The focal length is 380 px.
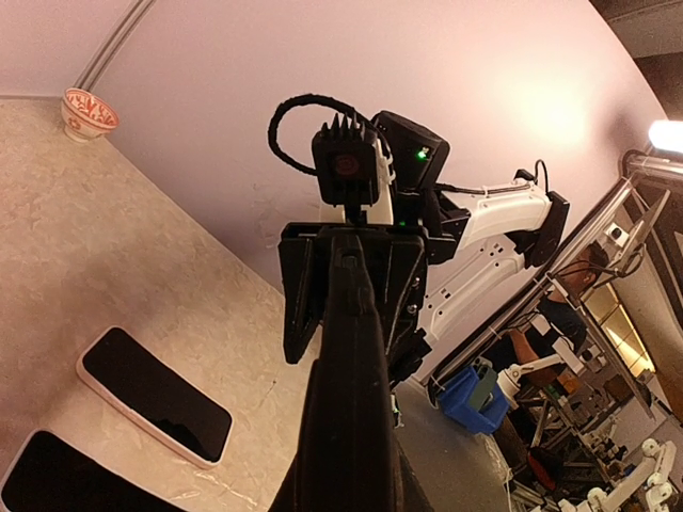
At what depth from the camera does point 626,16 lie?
1.65m

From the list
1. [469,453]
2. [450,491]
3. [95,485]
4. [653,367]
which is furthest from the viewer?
[653,367]

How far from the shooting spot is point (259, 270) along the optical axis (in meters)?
0.76

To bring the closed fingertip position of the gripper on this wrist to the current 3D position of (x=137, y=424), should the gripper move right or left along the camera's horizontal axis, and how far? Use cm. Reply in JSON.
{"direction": "left", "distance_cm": 17.1}

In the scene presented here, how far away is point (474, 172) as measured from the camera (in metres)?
0.70

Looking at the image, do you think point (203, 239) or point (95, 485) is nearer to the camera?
point (95, 485)

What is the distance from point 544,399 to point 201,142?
411.7 centimetres

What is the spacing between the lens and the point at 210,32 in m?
0.61

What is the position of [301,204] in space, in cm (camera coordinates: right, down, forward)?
(-8.0, -10.1, 71.8)

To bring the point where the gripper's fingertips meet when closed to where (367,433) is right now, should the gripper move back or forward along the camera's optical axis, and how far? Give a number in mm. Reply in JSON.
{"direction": "back", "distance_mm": 48}

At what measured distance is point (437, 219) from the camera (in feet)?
1.05

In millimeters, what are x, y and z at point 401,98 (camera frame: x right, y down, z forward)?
(110, -296, 659)

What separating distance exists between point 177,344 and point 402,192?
0.924 ft

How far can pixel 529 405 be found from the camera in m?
3.58

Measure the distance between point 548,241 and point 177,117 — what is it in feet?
2.28

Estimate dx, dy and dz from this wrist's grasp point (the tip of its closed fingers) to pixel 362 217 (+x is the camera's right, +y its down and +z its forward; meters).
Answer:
(0.012, -0.077, 0.159)

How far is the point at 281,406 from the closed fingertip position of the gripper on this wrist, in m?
0.37

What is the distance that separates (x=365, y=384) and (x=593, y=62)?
90.6 centimetres

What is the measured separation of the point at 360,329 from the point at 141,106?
0.78 meters

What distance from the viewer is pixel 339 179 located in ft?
0.69

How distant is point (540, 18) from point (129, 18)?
0.84 metres

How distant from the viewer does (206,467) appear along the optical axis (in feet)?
0.90

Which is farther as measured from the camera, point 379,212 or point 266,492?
point 266,492

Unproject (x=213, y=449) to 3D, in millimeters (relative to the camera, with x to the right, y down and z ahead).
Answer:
(-113, 169, 289)

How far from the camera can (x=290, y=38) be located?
62.2 cm

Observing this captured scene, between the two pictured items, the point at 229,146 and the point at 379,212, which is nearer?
the point at 379,212

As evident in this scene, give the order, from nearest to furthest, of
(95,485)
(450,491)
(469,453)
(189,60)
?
(95,485), (450,491), (189,60), (469,453)
